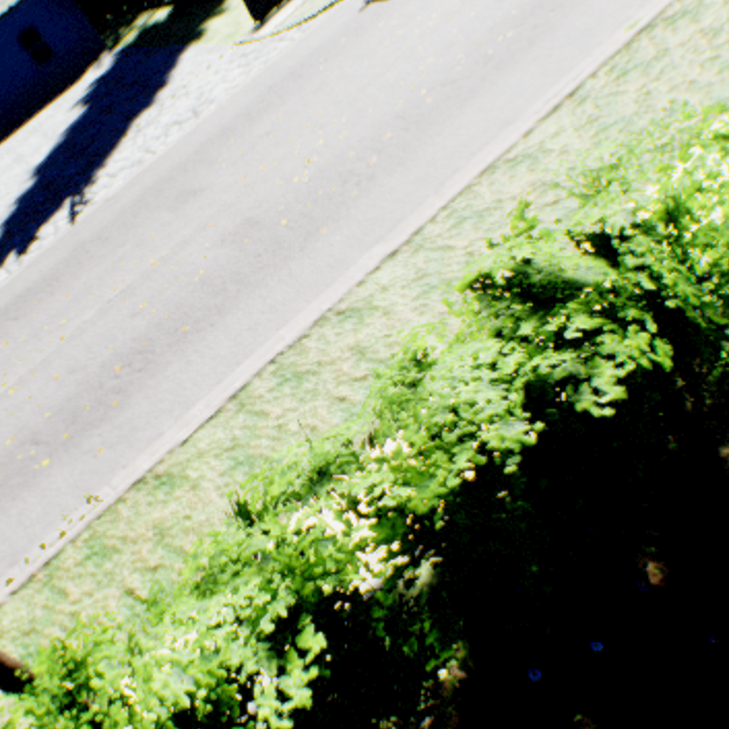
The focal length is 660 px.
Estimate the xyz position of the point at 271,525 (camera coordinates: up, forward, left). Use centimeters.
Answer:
(-87, 354, 51)

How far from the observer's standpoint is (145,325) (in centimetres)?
944

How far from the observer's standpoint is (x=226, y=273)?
939 centimetres

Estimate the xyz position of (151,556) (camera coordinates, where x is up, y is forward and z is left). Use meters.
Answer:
(-1.83, 6.07, 2.04)

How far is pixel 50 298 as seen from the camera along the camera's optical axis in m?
11.8

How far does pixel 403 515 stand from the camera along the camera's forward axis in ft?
11.2

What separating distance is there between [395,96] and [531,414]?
8671 millimetres

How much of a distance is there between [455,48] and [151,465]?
8259mm

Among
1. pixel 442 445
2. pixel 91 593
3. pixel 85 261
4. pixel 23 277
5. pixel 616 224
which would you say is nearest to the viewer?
pixel 442 445

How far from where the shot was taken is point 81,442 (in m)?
8.11

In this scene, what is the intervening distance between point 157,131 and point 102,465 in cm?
1080

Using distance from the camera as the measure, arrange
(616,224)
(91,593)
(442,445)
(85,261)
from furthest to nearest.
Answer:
(85,261)
(91,593)
(616,224)
(442,445)

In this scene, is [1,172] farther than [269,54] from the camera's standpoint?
Yes

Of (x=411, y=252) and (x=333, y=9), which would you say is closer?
(x=411, y=252)

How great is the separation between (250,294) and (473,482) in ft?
19.6

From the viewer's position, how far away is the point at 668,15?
27.9ft

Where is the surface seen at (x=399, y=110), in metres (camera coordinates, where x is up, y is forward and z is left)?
(3.92, 10.37, -0.49)

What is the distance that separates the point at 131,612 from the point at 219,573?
277 centimetres

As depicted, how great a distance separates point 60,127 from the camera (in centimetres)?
2211

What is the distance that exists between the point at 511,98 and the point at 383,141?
1862 millimetres

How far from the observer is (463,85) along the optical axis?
9.96m

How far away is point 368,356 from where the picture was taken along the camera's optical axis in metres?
6.68

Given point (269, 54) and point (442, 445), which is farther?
point (269, 54)
